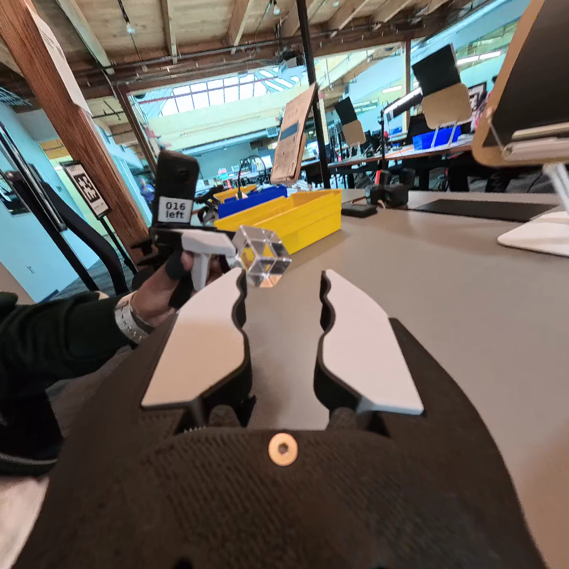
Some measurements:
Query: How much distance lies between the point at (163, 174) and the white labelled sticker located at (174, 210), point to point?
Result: 4.2 centimeters
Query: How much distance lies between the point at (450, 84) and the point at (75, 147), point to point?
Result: 237.5 centimeters
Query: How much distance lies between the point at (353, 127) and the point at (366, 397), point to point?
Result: 310.3 centimeters
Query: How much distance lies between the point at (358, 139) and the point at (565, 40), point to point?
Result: 266.2 centimeters
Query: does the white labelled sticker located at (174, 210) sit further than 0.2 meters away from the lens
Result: yes
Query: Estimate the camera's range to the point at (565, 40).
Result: 28.1 centimeters
